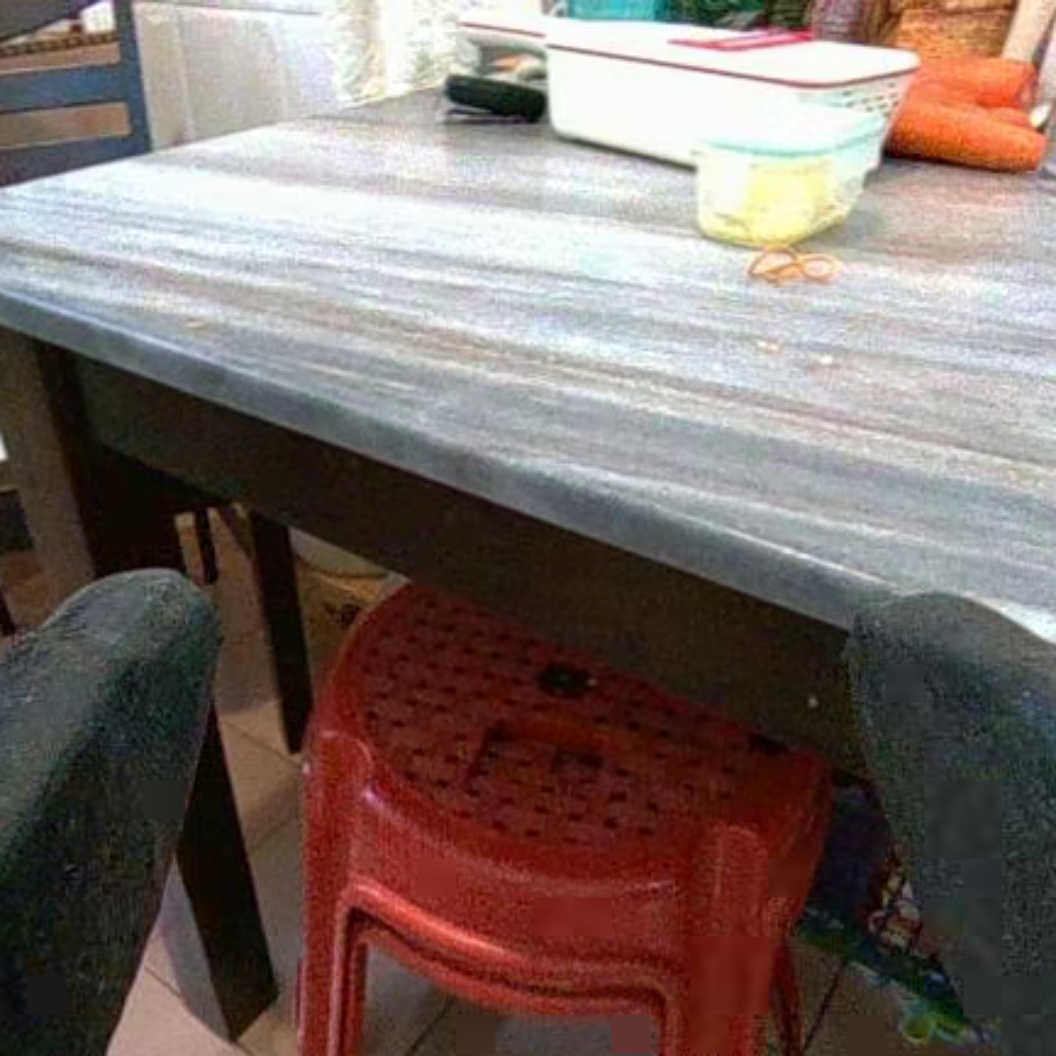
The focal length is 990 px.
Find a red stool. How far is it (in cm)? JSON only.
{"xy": [562, 840], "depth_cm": 48.7}
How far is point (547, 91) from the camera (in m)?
0.65
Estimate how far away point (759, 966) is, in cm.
50.9
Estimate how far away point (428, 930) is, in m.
0.50
